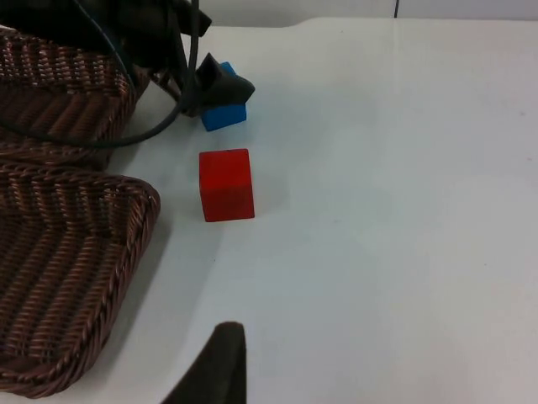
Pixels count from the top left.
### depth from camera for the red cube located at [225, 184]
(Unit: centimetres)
46.2 centimeters

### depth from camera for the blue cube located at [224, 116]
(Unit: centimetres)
57.5 centimeters

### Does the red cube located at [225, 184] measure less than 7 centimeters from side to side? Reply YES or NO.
YES

